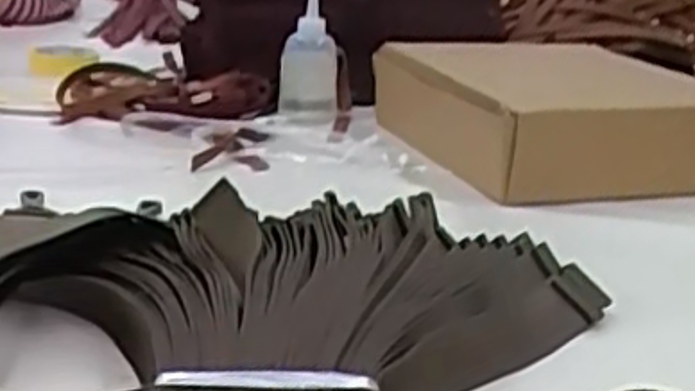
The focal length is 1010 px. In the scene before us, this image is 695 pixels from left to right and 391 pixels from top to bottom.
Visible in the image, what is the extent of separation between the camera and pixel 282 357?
47.5 cm

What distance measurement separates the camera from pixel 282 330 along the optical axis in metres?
0.498

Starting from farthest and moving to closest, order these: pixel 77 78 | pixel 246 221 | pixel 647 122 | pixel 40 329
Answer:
pixel 77 78, pixel 647 122, pixel 246 221, pixel 40 329

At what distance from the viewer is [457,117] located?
3.592ft

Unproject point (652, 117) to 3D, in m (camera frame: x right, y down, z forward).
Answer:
(0.255, -0.065, 0.861)

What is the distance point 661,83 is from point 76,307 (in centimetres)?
78.7

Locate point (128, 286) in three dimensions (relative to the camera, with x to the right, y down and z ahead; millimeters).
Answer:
(-122, 50, 558)

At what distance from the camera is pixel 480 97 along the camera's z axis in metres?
1.090

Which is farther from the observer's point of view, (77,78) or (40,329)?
(77,78)

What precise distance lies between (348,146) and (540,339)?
407mm

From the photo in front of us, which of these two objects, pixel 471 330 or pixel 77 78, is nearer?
pixel 471 330

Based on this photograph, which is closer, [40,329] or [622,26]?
[40,329]

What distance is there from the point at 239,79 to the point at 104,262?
0.525 metres

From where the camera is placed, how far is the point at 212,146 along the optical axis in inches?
37.26

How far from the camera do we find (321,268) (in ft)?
1.975

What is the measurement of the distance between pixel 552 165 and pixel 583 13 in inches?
23.60

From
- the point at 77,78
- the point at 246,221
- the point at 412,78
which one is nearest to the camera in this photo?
the point at 246,221

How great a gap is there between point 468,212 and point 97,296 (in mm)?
338

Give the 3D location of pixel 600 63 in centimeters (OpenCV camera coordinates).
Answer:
(27.8, -14.4, 112.9)

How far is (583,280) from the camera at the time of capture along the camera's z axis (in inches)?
25.37

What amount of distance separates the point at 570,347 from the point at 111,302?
0.264 metres

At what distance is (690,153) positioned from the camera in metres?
0.880

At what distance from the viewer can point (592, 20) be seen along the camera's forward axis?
4.548 feet
